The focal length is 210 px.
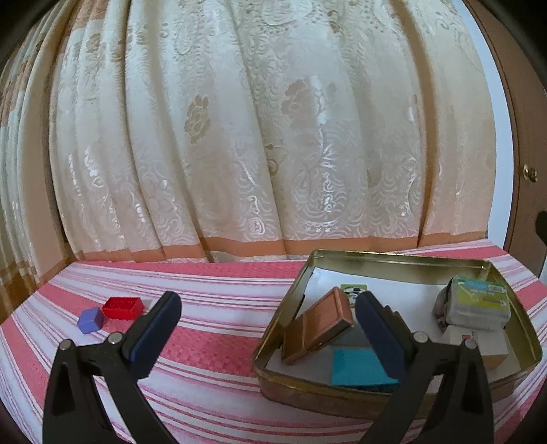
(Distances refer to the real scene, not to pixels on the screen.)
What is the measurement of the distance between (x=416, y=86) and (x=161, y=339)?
457 millimetres

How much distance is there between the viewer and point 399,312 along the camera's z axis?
20.1 centimetres

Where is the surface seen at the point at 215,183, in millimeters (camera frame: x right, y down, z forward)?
(-89, -86, 343)

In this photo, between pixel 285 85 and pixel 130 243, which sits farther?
pixel 130 243

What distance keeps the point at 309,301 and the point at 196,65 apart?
1.350 ft

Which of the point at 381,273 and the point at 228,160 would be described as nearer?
the point at 381,273

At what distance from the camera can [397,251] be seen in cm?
35.0

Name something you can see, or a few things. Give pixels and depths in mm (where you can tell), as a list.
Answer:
- red box (122,307): 234 mm
- tin (520,328)

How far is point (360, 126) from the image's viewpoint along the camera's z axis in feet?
0.884

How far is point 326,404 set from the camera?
108mm

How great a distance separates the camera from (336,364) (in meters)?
0.128

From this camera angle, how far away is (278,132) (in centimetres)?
30.4

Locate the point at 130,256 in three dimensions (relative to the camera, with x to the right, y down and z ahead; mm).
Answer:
(-320, 54, 413)

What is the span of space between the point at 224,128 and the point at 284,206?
0.162 meters

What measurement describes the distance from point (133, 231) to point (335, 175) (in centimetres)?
40.5

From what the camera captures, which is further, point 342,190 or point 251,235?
point 251,235

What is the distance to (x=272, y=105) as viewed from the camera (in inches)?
11.31

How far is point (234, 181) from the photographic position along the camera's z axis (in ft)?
1.064
